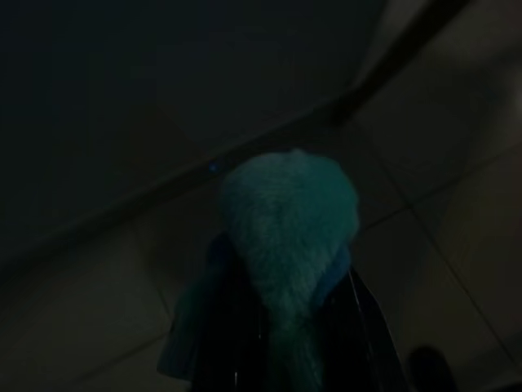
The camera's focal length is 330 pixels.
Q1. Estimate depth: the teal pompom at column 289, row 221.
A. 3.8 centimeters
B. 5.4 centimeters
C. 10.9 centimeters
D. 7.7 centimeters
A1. D

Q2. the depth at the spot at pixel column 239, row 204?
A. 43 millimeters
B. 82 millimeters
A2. B

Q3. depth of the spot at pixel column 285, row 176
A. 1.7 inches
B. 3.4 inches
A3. B

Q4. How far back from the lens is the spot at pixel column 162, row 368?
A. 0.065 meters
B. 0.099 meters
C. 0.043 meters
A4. B

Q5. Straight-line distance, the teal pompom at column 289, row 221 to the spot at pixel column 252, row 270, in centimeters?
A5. 1.4 centimeters.

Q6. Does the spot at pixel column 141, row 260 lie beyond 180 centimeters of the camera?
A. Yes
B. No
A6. B

